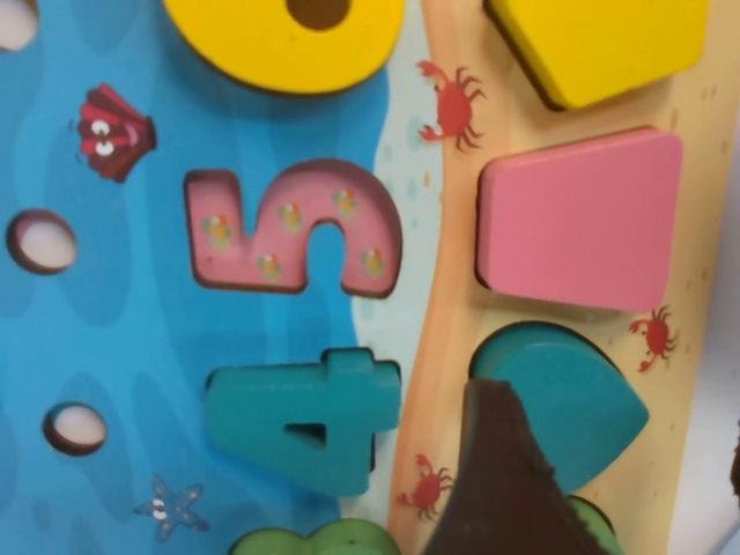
> Is the pink block at <578, 221> broader than 0.019 m?
Yes
> In image coordinates, must the green circle block at <600, 524> move up or down to reach the pink block at <578, 221>?
Up
> Picture the camera frozen in place: which way must the green circle block at <600, 524> move to reach the horizontal centre of the image?
Left
